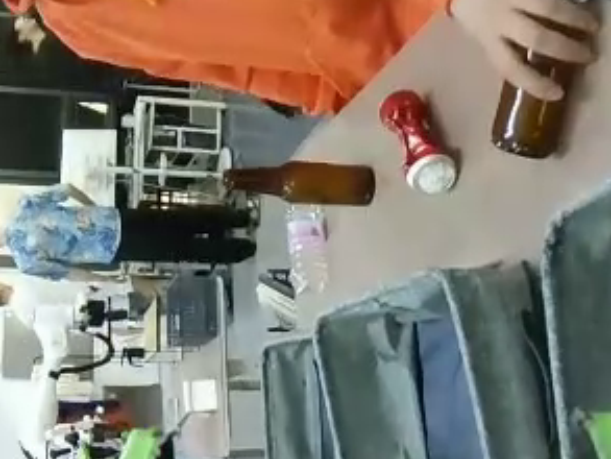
Q1. How far is the spot at x=374, y=282 from where the picture was taken (m)? Number only.
A1. 0.94

Q2. What is the distance between the camera and the spot at x=322, y=170 (m)? Number only.
A2. 0.94

Q3. The spot at x=67, y=99 vs the spot at x=107, y=159, which is nearer the lens?
A3. spot at x=107, y=159

Q4. Work out how far the spot at x=209, y=376 is from the camera's viewpoint. (in m) Number only.
A4. 2.41

Q5. Report the depth value at the spot at x=86, y=86. (in m) Number only.
A5. 6.10

Q6. How far does the spot at x=311, y=155 lie from the point of view of this shot (m)? Number only.
A6. 1.19

Q7. Length of the straight line joining the spot at x=67, y=99 and the spot at x=86, y=86 (m)? Number only.
A7. 0.19

